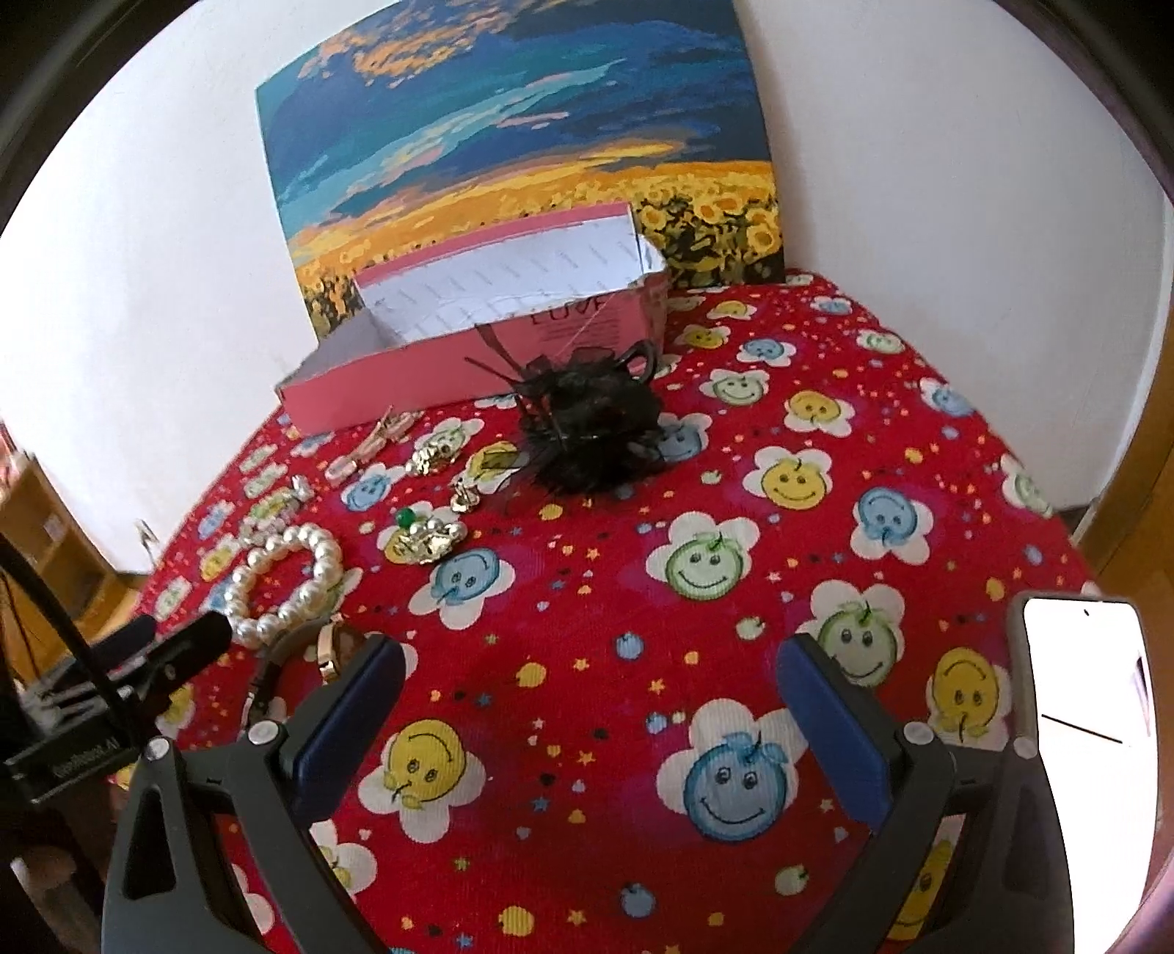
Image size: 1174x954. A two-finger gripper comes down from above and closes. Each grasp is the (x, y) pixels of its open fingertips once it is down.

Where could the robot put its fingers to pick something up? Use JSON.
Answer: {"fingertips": [[497, 448], [695, 418]]}

